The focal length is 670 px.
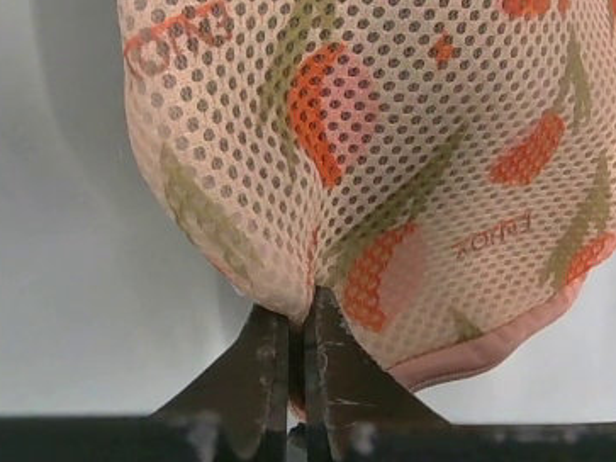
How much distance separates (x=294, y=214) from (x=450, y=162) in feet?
0.153

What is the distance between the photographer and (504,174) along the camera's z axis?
16.4 centimetres

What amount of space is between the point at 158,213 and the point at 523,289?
9.7cm

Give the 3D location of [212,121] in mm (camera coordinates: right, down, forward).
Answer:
(-17, -19, 115)

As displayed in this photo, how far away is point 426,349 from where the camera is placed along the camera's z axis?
169 millimetres

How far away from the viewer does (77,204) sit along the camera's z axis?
14.4cm

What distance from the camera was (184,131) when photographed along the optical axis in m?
0.112

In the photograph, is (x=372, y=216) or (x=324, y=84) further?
(x=372, y=216)

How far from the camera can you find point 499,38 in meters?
0.143

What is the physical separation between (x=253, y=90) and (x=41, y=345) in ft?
0.242

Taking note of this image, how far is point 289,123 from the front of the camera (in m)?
0.129

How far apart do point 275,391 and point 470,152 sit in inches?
3.51

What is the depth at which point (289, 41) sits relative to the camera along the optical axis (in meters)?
0.125

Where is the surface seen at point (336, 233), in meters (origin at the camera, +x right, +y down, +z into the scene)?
(0.006, 0.001, 0.150)

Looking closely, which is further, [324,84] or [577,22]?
[577,22]

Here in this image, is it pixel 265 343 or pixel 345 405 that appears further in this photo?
pixel 265 343

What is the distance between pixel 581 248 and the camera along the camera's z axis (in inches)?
6.99
